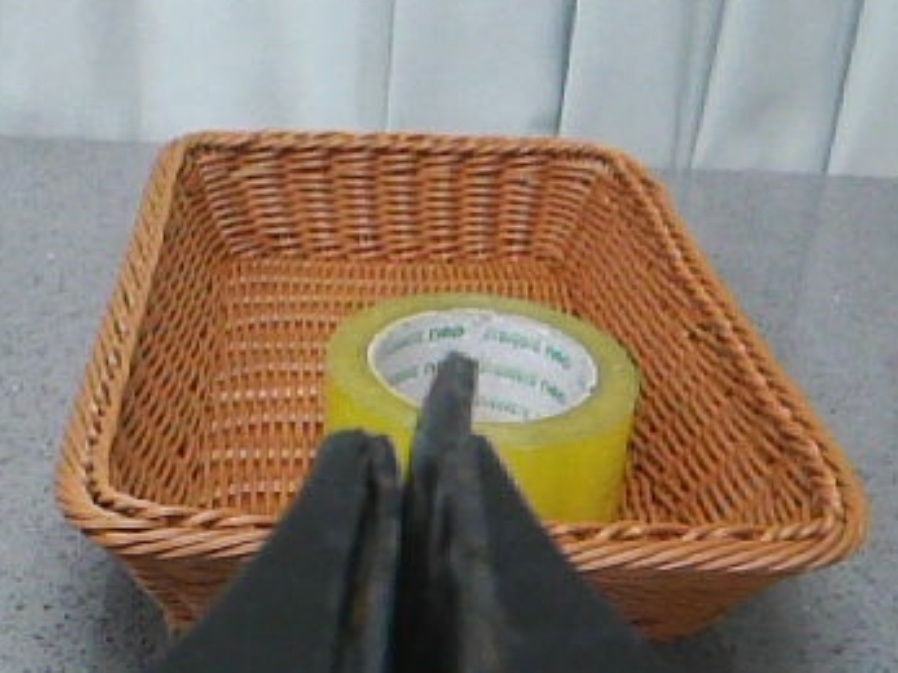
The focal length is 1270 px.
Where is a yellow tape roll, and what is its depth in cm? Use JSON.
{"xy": [557, 384], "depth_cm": 47.3}
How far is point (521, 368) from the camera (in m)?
0.49
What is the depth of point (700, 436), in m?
0.47
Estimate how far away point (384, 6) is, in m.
0.80
